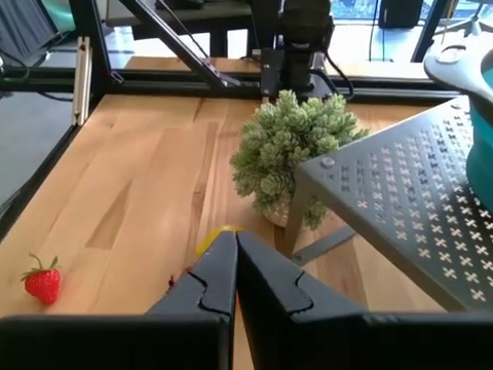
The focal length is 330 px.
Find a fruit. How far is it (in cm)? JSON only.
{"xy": [40, 279], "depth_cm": 31.5}
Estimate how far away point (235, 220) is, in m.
0.397
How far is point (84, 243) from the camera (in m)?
0.378
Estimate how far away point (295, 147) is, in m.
0.303
